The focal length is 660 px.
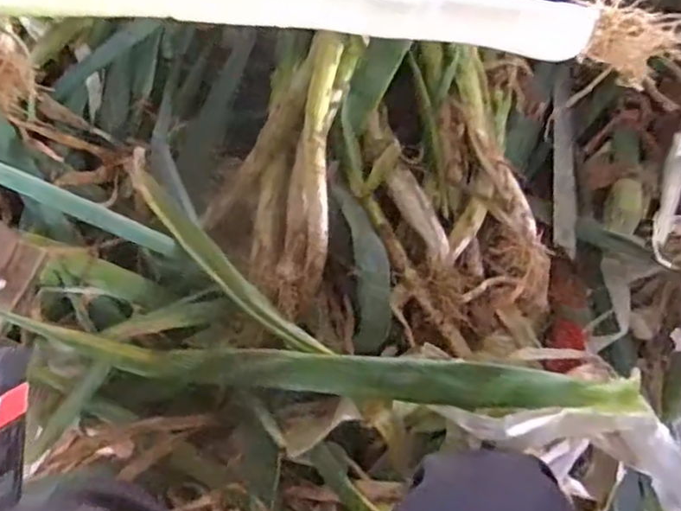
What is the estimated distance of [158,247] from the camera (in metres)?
0.68

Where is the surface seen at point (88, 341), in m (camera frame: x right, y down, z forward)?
(-0.250, 0.086, 0.638)

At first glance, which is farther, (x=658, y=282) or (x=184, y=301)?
(x=658, y=282)

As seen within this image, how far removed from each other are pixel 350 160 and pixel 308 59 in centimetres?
12.8

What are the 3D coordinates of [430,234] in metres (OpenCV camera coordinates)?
(0.098, -0.023, 0.731)

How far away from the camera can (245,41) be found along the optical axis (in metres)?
0.84

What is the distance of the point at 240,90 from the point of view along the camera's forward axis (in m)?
0.83

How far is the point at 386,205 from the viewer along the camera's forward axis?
81.9cm

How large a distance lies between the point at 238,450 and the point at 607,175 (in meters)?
0.58

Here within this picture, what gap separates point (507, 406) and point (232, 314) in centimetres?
28.9

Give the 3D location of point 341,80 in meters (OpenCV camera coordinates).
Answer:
(0.001, -0.204, 0.770)

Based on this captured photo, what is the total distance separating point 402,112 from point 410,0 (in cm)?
62.0

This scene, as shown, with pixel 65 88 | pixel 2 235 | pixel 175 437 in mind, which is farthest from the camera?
pixel 65 88

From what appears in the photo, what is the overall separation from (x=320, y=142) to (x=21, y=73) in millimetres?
339

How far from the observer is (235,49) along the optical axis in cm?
83.7

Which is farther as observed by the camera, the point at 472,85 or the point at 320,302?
the point at 472,85

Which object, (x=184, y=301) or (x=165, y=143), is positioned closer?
(x=184, y=301)

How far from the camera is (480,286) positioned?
2.535ft

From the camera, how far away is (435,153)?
31.10 inches

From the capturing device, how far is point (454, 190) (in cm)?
79.2

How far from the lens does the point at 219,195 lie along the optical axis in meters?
0.76

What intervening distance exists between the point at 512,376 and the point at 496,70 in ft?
1.33

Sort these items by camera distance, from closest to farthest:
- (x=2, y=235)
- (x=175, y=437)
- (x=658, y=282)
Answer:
(x=2, y=235) → (x=175, y=437) → (x=658, y=282)
